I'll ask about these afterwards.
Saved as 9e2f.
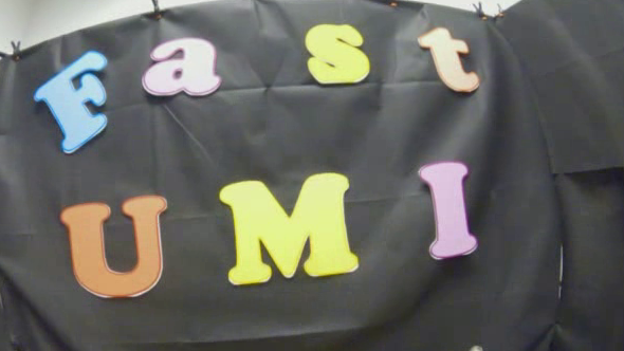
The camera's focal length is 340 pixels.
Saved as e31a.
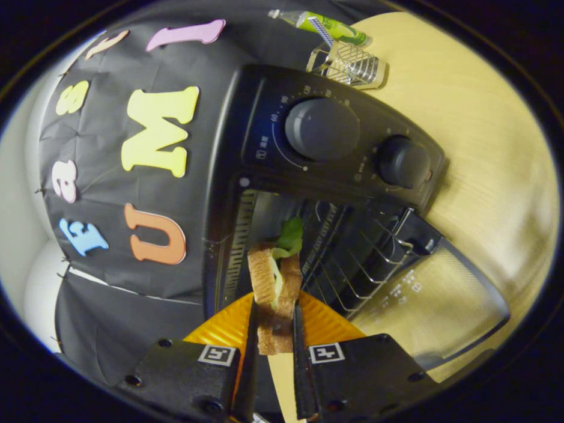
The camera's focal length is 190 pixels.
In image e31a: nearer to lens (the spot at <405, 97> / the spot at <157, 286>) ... the spot at <405, 97>
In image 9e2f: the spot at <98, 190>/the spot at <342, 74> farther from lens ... the spot at <342, 74>
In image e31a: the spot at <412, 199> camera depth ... 13.4 cm
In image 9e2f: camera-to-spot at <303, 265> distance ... 86.2 cm
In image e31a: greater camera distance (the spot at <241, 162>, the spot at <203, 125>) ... the spot at <203, 125>
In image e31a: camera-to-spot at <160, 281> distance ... 71.1 cm
